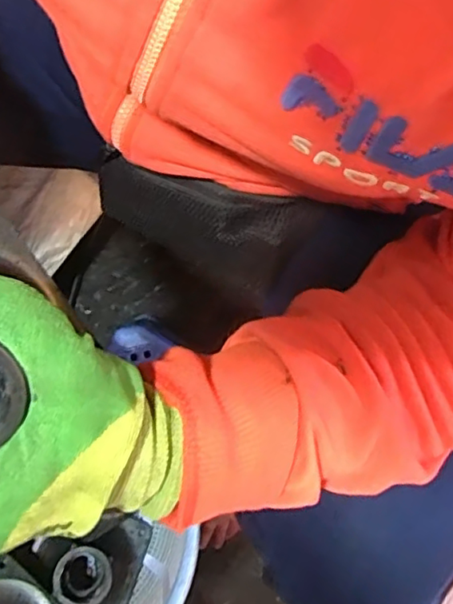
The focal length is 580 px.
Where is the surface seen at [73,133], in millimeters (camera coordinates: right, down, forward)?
(-114, -127, 423)

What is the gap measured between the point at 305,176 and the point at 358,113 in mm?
57

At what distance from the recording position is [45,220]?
866mm

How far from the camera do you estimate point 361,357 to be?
260 mm

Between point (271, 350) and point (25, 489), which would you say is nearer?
point (25, 489)

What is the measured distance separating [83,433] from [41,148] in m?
0.289

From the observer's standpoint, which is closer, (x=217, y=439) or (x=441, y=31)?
(x=441, y=31)

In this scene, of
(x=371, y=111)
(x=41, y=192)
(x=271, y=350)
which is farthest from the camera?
(x=41, y=192)

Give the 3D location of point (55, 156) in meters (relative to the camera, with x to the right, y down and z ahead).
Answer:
(-0.130, -0.112, 0.432)

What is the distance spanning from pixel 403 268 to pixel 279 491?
0.134 m

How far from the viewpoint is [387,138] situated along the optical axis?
19.4cm

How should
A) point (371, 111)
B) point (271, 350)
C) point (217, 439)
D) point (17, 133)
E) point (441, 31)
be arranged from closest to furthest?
point (441, 31) < point (371, 111) < point (217, 439) < point (271, 350) < point (17, 133)

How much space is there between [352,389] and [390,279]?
80mm

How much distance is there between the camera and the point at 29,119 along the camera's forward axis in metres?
0.411

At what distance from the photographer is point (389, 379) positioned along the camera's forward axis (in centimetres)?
25.9

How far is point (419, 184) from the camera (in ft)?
0.695

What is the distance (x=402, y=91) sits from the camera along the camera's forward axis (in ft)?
0.570

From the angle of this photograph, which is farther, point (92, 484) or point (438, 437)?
point (438, 437)

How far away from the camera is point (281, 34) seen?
0.188 m

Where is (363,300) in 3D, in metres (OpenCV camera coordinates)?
(0.069, -0.002, 0.295)

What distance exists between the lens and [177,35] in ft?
0.696

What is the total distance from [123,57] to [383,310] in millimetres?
165

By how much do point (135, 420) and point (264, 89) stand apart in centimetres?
13.1
